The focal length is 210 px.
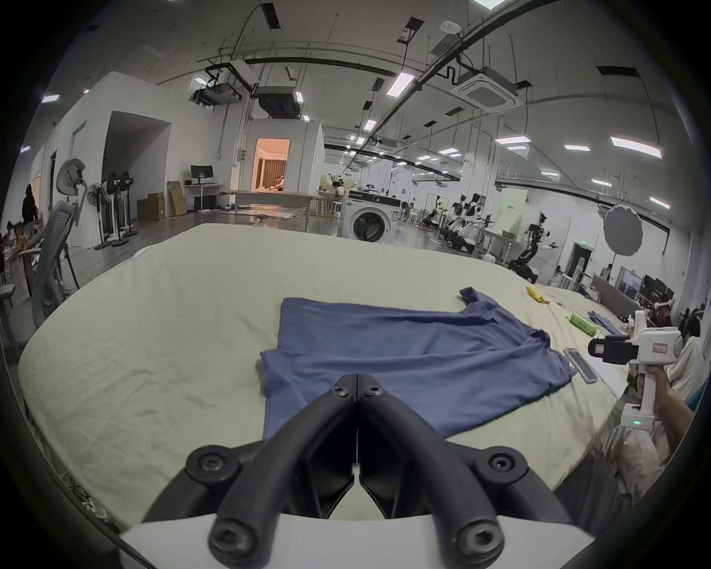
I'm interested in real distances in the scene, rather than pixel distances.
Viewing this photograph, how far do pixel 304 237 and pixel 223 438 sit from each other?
2.850ft

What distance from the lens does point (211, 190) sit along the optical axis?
4.790m

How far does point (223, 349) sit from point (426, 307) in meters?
0.463

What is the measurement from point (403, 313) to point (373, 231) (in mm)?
1962

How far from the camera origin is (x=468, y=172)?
243.22 inches

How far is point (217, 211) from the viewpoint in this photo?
4.883m

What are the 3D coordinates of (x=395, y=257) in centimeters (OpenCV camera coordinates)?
(17.4, -12.0, 90.6)

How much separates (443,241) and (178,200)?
24.260ft

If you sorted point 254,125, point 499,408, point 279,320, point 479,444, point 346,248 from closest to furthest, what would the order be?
point 479,444 < point 499,408 < point 279,320 < point 346,248 < point 254,125

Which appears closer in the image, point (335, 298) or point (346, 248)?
point (335, 298)

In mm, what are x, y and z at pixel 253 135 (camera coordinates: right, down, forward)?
(-3331, -4862, 5177)

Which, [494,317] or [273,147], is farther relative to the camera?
[273,147]

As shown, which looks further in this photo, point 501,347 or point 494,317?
point 494,317

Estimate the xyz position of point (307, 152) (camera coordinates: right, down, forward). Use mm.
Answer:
(-1580, -4268, 5803)

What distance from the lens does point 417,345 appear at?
14.34 inches

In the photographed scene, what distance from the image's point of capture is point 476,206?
4.433 metres

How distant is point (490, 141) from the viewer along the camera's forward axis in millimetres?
5400

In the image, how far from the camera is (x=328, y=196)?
20.475ft

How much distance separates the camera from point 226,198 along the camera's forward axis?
5.226 metres

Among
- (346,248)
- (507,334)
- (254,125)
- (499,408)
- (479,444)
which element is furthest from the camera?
(254,125)

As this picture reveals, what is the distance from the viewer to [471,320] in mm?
463

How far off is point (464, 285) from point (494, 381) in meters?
0.499

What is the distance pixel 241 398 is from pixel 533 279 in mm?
5111
